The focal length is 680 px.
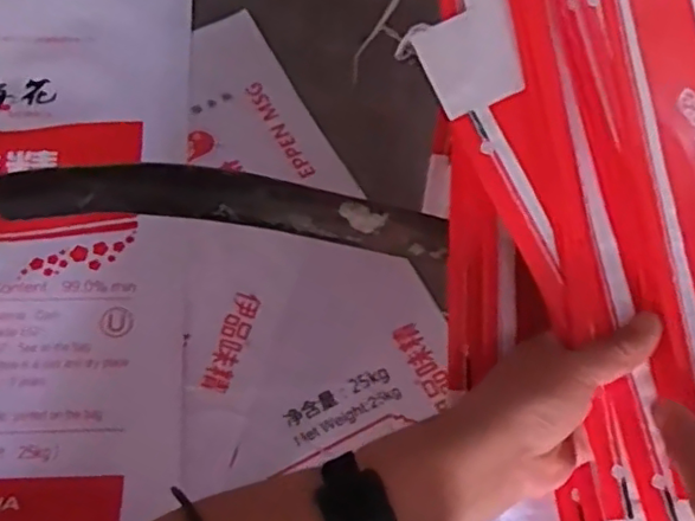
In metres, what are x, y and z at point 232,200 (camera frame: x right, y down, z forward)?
(-0.072, -0.036, 0.414)

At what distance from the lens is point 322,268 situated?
2.874 feet

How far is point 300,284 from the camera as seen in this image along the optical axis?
0.870 meters

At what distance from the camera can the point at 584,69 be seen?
46.7 centimetres

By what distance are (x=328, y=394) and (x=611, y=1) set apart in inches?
20.58

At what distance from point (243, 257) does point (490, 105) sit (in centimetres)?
48.5

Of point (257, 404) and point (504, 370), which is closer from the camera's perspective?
point (504, 370)

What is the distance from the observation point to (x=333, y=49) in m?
1.095

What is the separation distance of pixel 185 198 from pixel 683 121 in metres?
0.333

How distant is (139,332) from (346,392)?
27.1 centimetres

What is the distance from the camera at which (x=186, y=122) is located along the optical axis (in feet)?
3.235

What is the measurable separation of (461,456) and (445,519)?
35 mm

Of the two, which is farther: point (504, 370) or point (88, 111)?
point (88, 111)

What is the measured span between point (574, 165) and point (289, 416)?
49.4 cm

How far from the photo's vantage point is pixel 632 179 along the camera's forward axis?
45.0 cm

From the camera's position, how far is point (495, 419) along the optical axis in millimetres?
388

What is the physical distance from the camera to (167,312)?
845 mm

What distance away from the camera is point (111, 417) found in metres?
0.785

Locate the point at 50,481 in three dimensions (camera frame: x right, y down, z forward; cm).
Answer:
(-34.0, 25.2, 73.1)

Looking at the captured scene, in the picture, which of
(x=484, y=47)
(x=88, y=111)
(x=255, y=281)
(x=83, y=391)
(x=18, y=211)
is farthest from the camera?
(x=88, y=111)

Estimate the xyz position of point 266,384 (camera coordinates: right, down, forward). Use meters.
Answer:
(-0.103, 0.154, 0.833)

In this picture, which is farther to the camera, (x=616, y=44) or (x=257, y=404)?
(x=257, y=404)

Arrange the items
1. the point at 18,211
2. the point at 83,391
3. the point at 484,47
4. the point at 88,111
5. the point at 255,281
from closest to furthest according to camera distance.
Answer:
the point at 18,211 < the point at 484,47 < the point at 83,391 < the point at 255,281 < the point at 88,111
